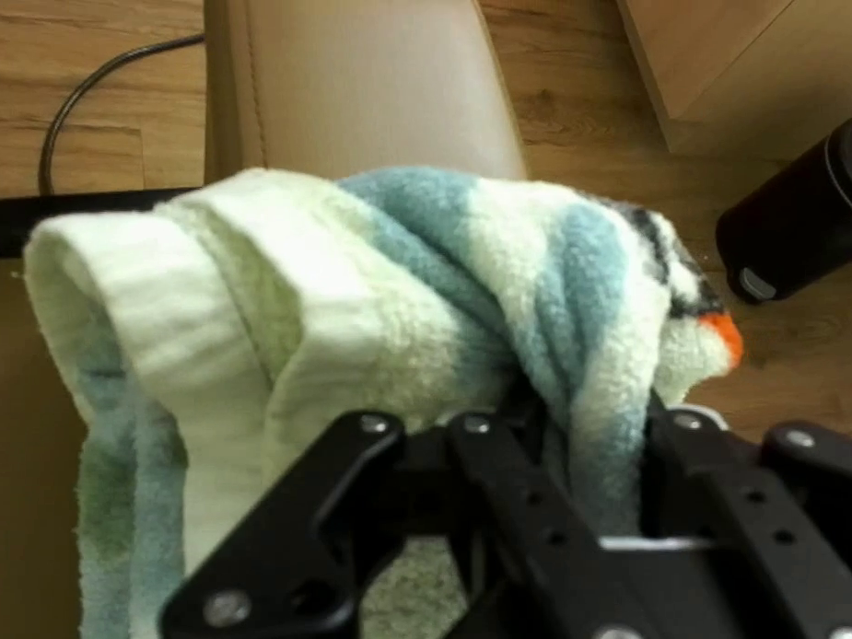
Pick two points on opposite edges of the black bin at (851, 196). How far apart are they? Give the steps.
True size ≈ 19.1 cm
Edge pixels: (795, 161), (847, 261)
Size in the image = √((847 - 795)² + (261 - 161)²) = 113 px
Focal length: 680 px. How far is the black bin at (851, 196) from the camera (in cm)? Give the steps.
Distance = focal length × true size / size in the image = 680 × 19.1 / 113 = 114.9 cm
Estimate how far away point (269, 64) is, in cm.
21.6
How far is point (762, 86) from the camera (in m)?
1.179
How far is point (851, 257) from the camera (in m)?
1.150
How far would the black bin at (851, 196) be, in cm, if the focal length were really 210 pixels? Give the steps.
Distance = focal length × true size / size in the image = 210 × 19.1 / 113 = 35.5 cm
